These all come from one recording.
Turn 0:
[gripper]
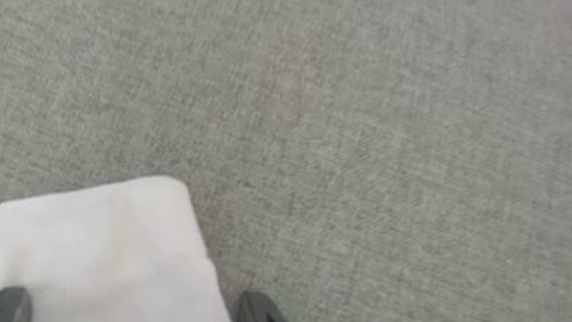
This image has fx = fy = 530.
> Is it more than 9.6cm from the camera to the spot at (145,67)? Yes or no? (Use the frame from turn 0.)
yes
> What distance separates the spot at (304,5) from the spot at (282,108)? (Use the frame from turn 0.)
3.1cm
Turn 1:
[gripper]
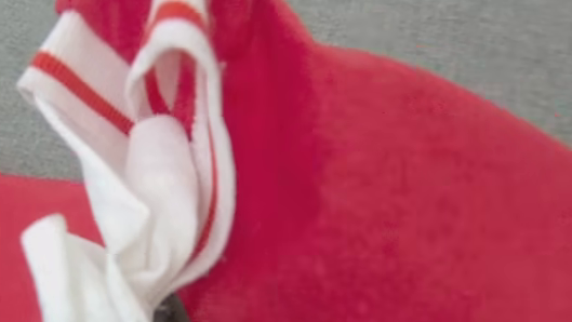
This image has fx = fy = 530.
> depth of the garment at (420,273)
16.0cm
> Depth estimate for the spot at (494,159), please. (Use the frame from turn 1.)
17.7cm
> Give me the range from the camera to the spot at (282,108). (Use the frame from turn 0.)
13.5cm
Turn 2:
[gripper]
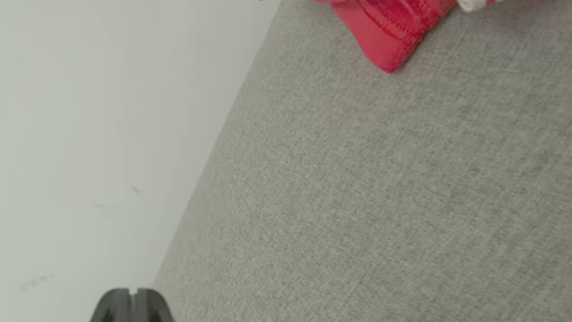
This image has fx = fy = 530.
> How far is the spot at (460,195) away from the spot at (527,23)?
5.9cm
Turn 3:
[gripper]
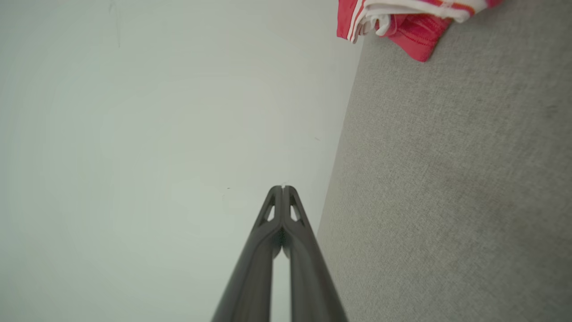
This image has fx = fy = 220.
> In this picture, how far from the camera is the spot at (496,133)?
12.3cm
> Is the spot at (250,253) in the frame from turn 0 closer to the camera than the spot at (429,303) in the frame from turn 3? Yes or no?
yes
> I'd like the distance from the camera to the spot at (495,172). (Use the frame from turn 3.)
12.1cm
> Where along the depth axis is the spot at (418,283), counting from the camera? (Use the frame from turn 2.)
19.3cm
